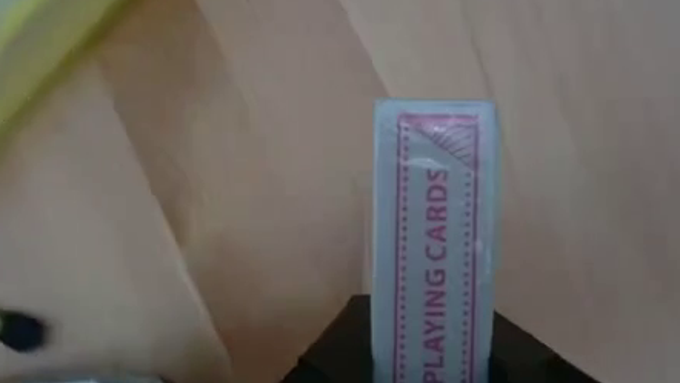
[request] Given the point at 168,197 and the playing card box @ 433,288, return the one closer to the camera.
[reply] The playing card box @ 433,288
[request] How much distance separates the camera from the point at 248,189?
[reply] 172 mm
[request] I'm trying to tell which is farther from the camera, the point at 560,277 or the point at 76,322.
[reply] The point at 76,322
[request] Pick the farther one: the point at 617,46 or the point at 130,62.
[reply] The point at 130,62
